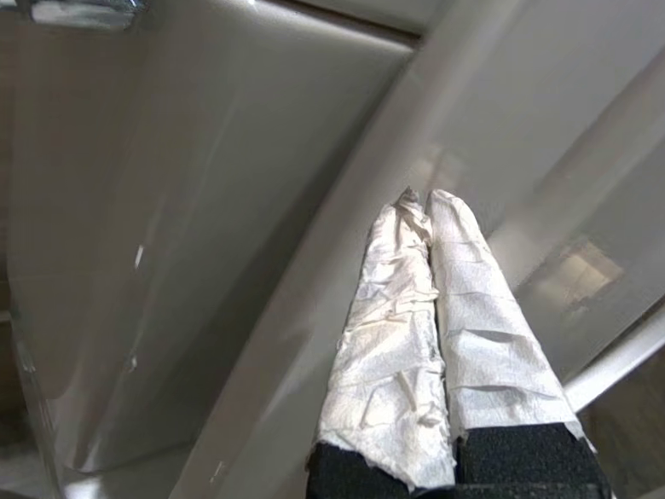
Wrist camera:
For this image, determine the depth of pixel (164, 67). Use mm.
It's 150 mm away.
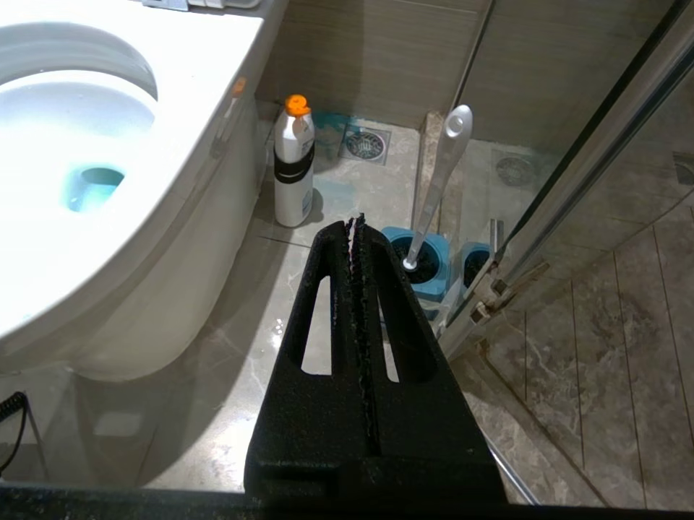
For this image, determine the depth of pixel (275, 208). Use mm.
It's 837 mm away.
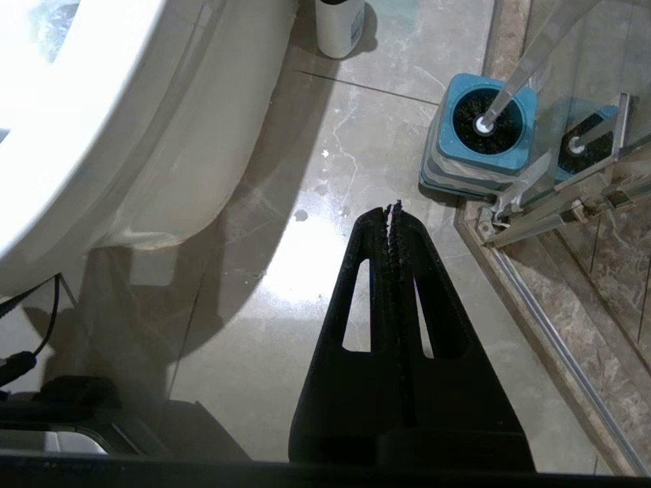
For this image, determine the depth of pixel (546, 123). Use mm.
It's 437 mm away.
